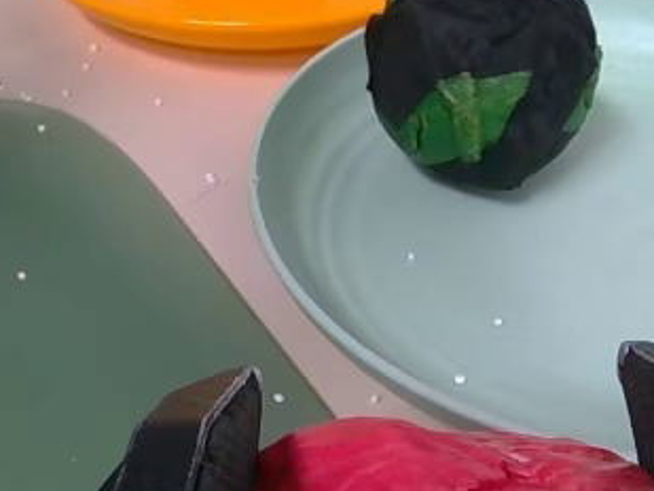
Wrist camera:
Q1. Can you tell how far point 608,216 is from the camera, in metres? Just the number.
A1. 0.227

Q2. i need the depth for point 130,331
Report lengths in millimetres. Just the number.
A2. 201

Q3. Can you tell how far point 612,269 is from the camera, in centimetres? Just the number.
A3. 21.1

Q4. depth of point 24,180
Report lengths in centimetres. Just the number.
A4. 24.9

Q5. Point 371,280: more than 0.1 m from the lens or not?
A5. Yes

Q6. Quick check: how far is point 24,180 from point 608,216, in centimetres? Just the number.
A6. 16.6

